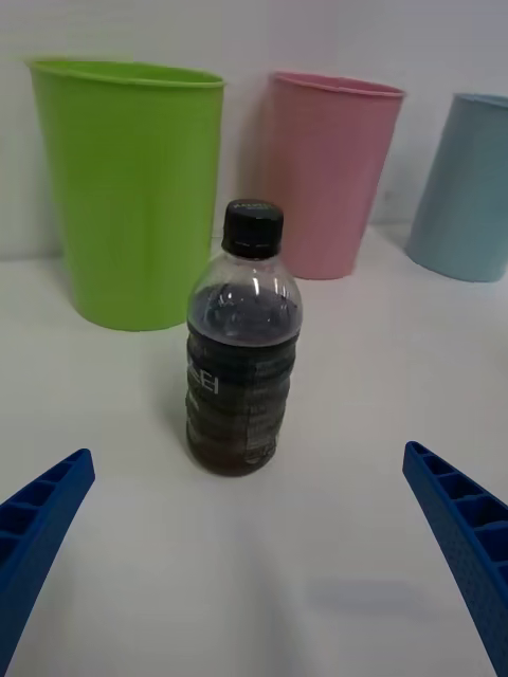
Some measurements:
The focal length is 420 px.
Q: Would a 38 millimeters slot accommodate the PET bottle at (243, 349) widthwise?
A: No
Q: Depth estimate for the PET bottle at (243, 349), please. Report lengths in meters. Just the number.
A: 0.227
